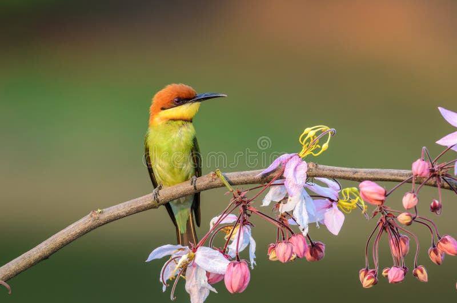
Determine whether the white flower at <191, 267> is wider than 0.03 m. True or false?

True

